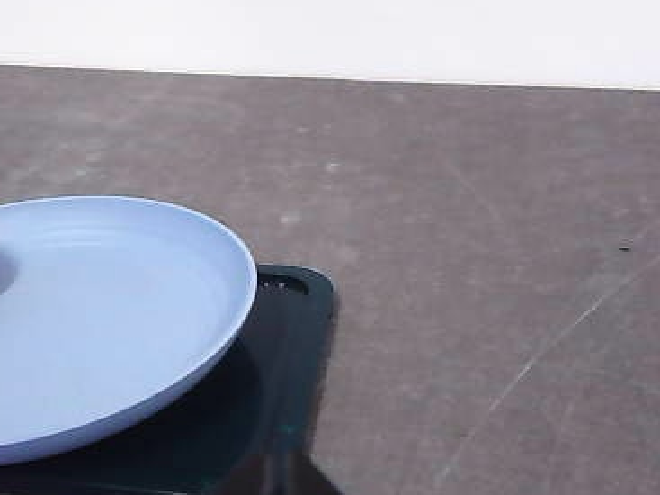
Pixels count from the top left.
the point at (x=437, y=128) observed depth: 62.6 cm
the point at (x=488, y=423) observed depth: 32.8 cm
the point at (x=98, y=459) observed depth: 29.2 cm
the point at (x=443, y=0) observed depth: 68.9 cm
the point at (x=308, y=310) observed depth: 38.3 cm
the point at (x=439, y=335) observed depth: 38.1 cm
